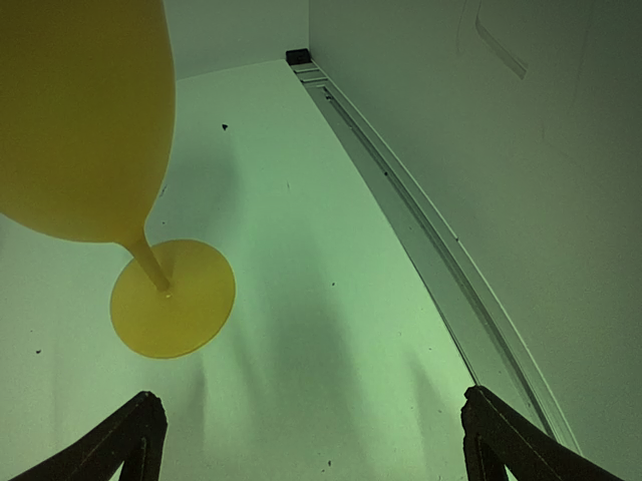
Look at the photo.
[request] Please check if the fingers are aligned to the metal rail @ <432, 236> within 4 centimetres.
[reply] No
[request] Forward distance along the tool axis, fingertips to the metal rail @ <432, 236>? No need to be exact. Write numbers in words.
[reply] Fourteen centimetres
